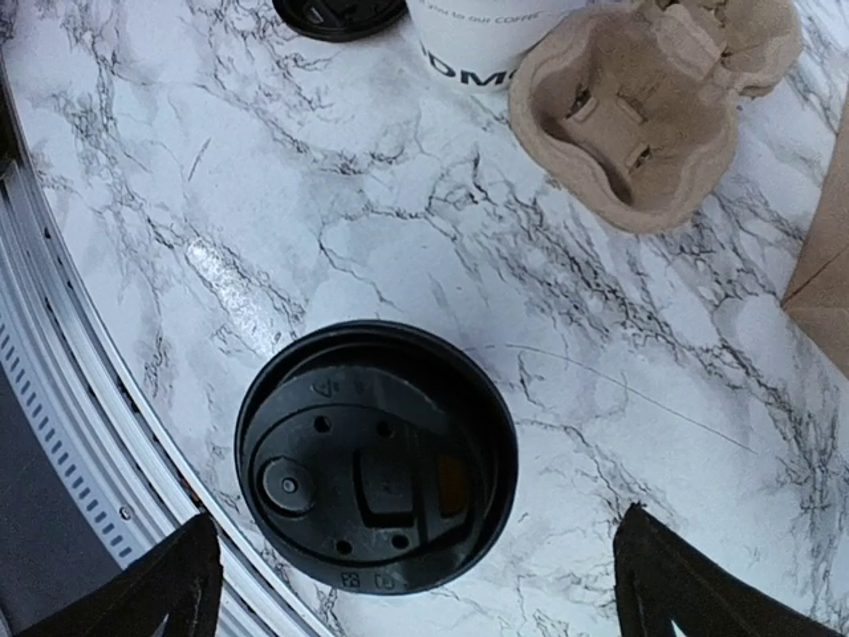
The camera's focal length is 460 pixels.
After rotating the image 360 degrees, is the black lid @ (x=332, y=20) on the right or left of the cup?
left
If a scanner moves across this frame right to left, which of the cup or the black lid gets scanned earlier?
the cup
